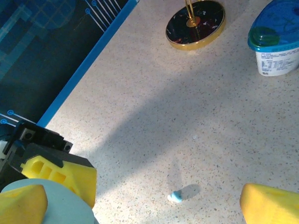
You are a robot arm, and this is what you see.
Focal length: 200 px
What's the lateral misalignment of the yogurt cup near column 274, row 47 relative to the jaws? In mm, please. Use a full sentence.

For the fingers to line up with the yogurt cup near column 274, row 47, the hand should shift 205 millimeters to the right.

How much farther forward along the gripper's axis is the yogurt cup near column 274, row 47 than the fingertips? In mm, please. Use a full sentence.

The axial distance from the jaws to the yogurt cup near column 274, row 47 is 251 millimeters.

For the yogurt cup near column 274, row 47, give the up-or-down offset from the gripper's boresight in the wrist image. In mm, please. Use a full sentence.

Measured in the wrist cam image, the yogurt cup near column 274, row 47's vertical distance from the end effector's aim line is 43 millimeters up.

